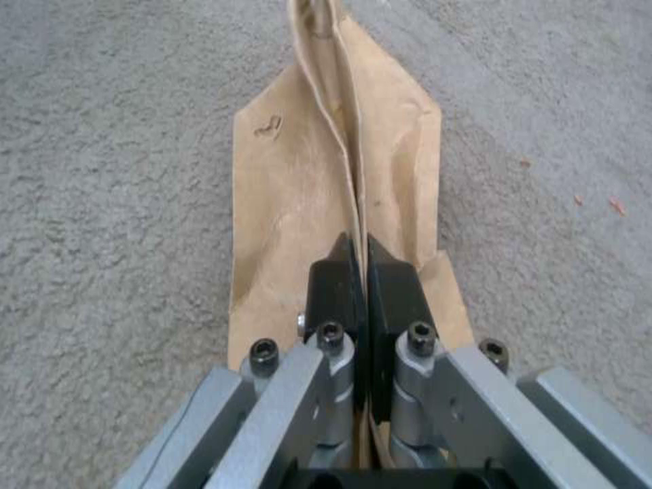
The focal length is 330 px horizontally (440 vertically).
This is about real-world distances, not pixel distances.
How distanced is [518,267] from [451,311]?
4.9 centimetres

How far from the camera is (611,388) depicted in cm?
14.6

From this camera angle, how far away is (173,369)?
125 millimetres

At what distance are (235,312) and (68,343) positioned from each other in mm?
60

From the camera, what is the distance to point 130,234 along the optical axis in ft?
0.480

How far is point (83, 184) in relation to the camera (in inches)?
6.03

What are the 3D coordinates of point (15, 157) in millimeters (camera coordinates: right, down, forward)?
(-143, -30, 154)

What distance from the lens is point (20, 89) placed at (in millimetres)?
171

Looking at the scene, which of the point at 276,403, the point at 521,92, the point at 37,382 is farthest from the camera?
the point at 521,92

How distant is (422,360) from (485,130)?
6.41 inches

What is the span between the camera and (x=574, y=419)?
6.9 cm

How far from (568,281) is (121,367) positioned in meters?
0.205

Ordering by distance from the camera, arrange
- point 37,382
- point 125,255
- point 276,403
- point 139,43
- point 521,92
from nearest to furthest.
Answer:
point 276,403
point 37,382
point 125,255
point 139,43
point 521,92

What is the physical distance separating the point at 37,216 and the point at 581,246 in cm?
26.7

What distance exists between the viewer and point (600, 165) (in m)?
0.213

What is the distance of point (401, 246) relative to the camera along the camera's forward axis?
0.156m

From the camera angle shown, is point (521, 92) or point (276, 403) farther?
point (521, 92)

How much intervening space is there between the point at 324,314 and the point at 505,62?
23.2cm

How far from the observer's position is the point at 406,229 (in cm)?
15.7

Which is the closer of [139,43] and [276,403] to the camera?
[276,403]

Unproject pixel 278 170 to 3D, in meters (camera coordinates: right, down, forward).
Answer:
(-0.023, -0.026, 0.160)

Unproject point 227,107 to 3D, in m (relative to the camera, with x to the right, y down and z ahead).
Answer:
(-0.055, -0.058, 0.189)

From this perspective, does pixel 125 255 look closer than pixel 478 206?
Yes
